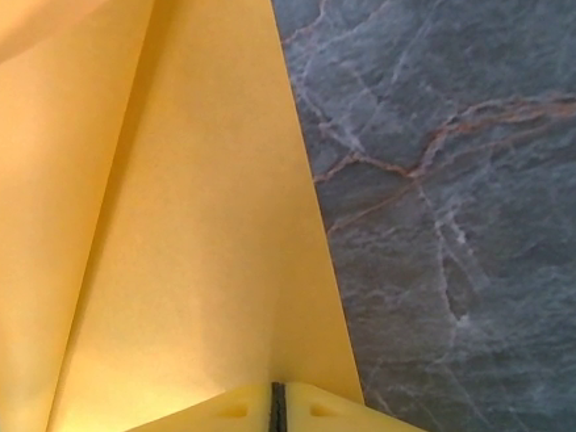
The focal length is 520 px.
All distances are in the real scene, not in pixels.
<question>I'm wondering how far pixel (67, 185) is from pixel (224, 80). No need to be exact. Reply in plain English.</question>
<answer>About 3 centimeters, straight-line.</answer>
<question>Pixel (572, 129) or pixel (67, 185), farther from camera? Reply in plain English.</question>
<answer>Pixel (67, 185) is further away.</answer>
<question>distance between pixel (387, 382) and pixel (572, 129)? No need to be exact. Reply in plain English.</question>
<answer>Roughly 5 centimeters in a straight line.</answer>
